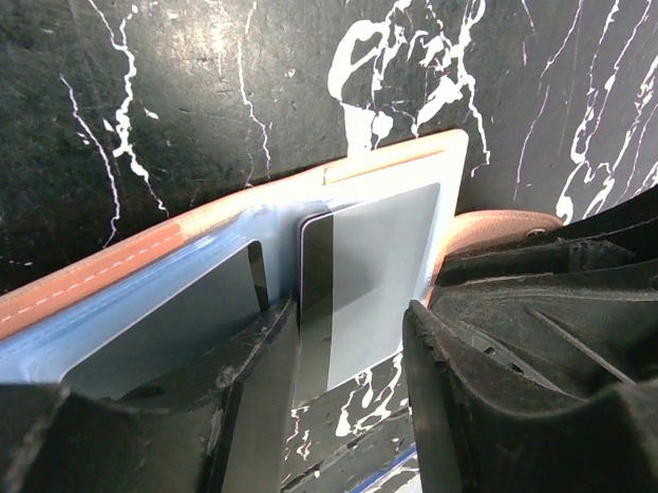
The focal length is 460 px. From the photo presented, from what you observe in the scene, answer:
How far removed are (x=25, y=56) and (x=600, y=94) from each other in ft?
0.707

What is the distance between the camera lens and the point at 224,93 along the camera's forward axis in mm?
102

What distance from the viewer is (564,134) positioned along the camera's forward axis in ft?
0.661

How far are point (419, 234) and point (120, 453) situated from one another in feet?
0.430

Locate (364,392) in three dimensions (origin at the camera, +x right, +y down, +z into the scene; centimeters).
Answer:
(1.8, 7.3, 22.8)

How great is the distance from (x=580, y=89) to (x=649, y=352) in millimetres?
110

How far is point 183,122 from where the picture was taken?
3.95 inches

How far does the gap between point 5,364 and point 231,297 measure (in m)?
0.050

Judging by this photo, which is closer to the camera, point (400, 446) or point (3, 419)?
point (3, 419)

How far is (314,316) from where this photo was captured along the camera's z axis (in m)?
0.149

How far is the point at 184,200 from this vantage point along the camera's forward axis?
0.363ft

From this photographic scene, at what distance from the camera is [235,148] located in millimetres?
111

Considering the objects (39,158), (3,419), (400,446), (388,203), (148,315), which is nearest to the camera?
(3,419)

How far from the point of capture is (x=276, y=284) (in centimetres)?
13.2

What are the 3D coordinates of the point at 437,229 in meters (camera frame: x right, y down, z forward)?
(0.041, -0.006, 0.168)

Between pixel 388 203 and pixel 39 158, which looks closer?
pixel 39 158

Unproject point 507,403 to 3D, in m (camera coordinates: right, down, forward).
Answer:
(0.026, 0.023, 0.065)

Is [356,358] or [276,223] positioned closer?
[276,223]

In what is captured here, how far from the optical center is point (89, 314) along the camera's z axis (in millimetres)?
101

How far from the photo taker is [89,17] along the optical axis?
0.081m

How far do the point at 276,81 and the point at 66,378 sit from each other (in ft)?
0.272

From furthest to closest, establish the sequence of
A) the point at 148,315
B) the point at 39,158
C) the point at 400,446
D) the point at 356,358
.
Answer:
the point at 400,446
the point at 356,358
the point at 148,315
the point at 39,158
